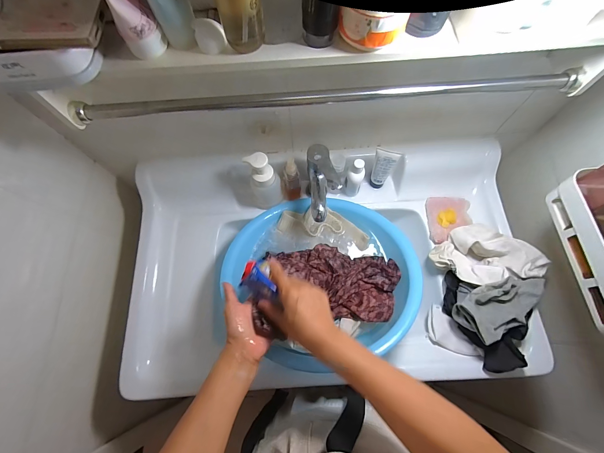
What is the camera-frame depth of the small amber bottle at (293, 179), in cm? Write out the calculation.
Edges: (289, 158), (294, 200)
True size across the view ≈ 9.1 cm
Size in pixels = sqrt((294 - 289)^2 + (200 - 158)^2) = 42 px
Focal length ≈ 280 px
Distance = focal length * true size / size in pixels = 280 * 9.1 / 42 = 60.7 cm
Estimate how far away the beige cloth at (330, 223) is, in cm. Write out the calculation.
Edges: (279, 219), (369, 240)
True size across the view ≈ 21.0 cm
Size in pixels = sqrt((369 - 279)^2 + (240 - 219)^2) = 92 px
Distance = focal length * true size / size in pixels = 280 * 21.0 / 92 = 63.9 cm
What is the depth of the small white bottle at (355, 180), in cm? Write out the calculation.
Edges: (359, 158), (350, 196)
True size across the view ≈ 8.8 cm
Size in pixels = sqrt((359 - 350)^2 + (196 - 158)^2) = 39 px
Distance = focal length * true size / size in pixels = 280 * 8.8 / 39 = 63.2 cm
